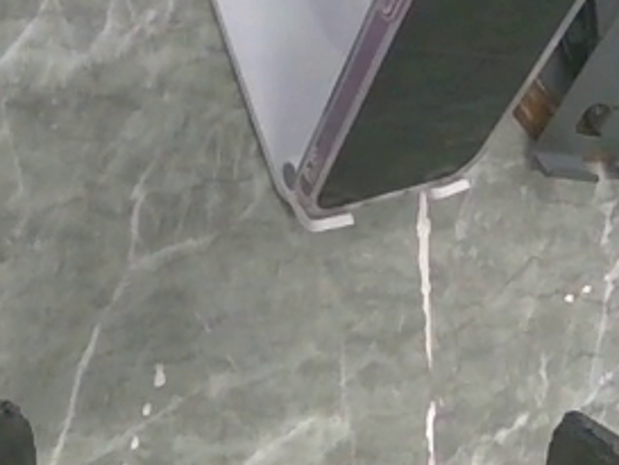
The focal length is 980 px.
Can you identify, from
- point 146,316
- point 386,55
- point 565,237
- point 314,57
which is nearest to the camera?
point 386,55

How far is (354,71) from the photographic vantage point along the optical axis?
0.875 feet

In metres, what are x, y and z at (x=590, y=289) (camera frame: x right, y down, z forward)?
(0.114, 0.023, 0.393)

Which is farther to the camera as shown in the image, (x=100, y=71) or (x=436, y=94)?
(x=100, y=71)

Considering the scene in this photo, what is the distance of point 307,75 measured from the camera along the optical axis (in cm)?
34.3

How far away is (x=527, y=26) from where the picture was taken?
0.940ft

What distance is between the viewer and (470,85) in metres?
0.296

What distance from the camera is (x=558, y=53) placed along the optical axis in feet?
1.313

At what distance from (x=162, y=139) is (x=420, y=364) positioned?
119 mm

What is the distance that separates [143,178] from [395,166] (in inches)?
3.11

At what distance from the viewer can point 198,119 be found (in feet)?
1.063

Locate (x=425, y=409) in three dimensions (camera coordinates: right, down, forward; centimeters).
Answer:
(4.1, 6.3, 34.2)

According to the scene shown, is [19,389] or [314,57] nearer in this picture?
[19,389]

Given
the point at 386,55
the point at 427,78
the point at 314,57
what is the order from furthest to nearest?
the point at 314,57
the point at 427,78
the point at 386,55

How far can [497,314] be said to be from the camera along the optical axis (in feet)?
1.204

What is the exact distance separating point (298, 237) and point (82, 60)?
0.293 ft

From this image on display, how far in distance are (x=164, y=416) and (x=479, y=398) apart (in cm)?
12.2

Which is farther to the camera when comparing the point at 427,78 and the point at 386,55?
the point at 427,78

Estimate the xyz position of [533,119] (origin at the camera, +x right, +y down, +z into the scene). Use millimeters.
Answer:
(88, -44, 388)

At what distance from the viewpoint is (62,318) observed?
0.288m

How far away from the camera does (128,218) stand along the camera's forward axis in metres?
0.305

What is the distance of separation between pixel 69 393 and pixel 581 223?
220mm

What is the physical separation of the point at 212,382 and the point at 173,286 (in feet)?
0.106
